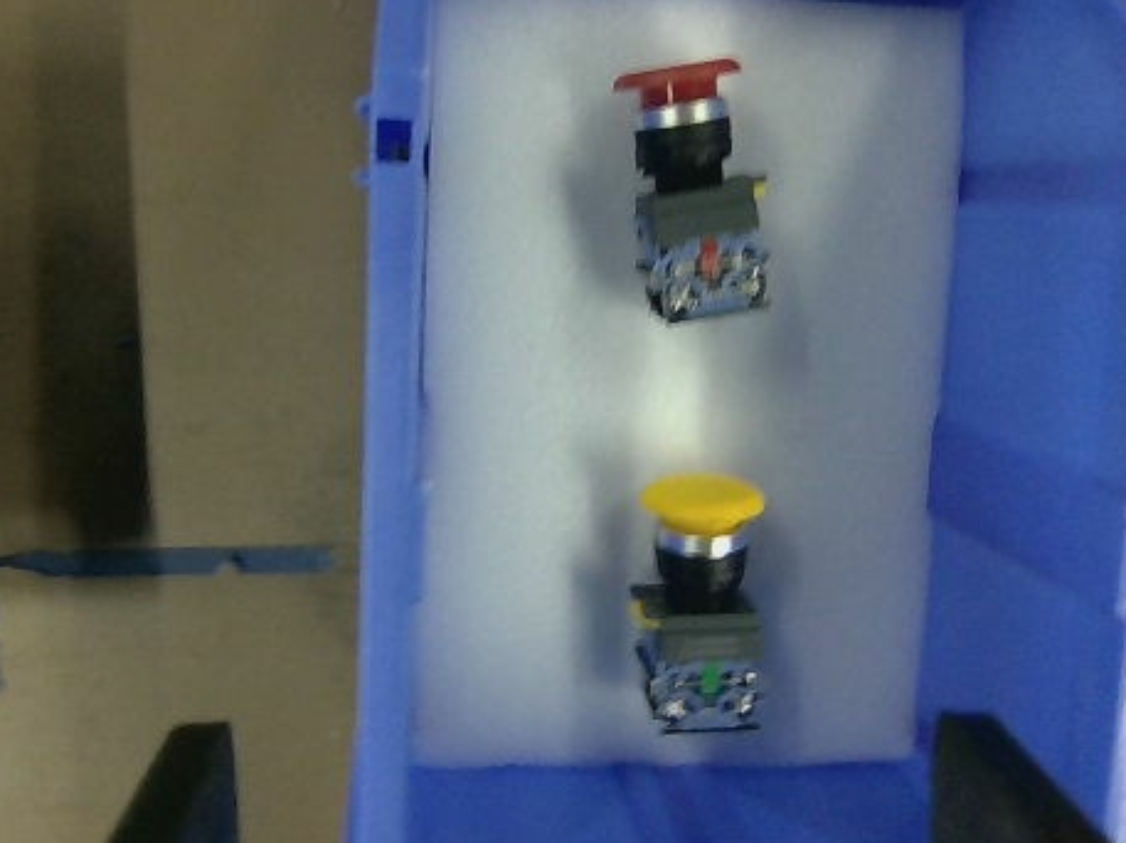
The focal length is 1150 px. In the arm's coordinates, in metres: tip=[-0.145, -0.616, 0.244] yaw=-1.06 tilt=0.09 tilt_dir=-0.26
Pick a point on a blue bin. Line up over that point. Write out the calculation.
Blue bin: at (402, 484)
Where the gripper would land: (490, 476)
Error right in the picture ≈ -0.027 m
Error up in the picture ≈ 0.017 m
Picture right, in the arm's axes = (cos(yaw), sin(yaw)) = (cos(-1.06), sin(-1.06)) = (0.489, -0.872)
Picture up, in the arm's axes = (-sin(yaw), cos(yaw)) = (0.872, 0.489)
Move = error right × picture right + error up × picture up = -0.027 × (0.489, -0.872) + 0.017 × (0.872, 0.489) = (0.002, 0.032) m
New position = tip + move = (-0.145, -0.616) + (0.002, 0.032) = (-0.143, -0.584) m
Length of the move = √(0.002² + 0.032²) = 0.032 m
Lined up before the move (within 0.02 m)? 0.032 ≥ 0.02, so no
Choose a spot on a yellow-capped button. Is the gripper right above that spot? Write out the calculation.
Yellow-capped button: at (703, 592)
Where the gripper would land: (490, 476)
Error right in the picture ≈ 0.064 m
Error up in the picture ≈ -0.035 m
Picture right, in the arm's axes = (cos(yaw), sin(yaw)) = (cos(-1.06), sin(-1.06)) = (0.489, -0.872)
Picture up, in the arm's axes = (-sin(yaw), cos(yaw)) = (0.872, 0.489)
Move = error right × picture right + error up × picture up = 0.064 × (0.489, -0.872) + (-0.035) × (0.872, 0.489) = (0.001, -0.073) m
New position = tip + move = (-0.145, -0.616) + (0.001, -0.073) = (-0.144, -0.689) m
Length of the move = √(0.001² + (-0.073)²) = 0.073 m
Lined up (within 0.02 m)? 0.073 ≥ 0.02, so no
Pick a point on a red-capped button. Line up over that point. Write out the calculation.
Red-capped button: at (691, 186)
Where the gripper would land: (490, 476)
Error right in the picture ≈ 0.061 m
Error up in the picture ≈ 0.092 m
Picture right, in the arm's axes = (cos(yaw), sin(yaw)) = (cos(-1.06), sin(-1.06)) = (0.489, -0.872)
Picture up, in the arm's axes = (-sin(yaw), cos(yaw)) = (0.872, 0.489)
Move = error right × picture right + error up × picture up = 0.061 × (0.489, -0.872) + 0.092 × (0.872, 0.489) = (0.110, -0.008) m
New position = tip + move = (-0.145, -0.616) + (0.110, -0.008) = (-0.035, -0.624) m
Length of the move = √(0.110² + (-0.008)²) = 0.110 m
Lined up before the move (within 0.02 m)? 0.110 ≥ 0.02, so no
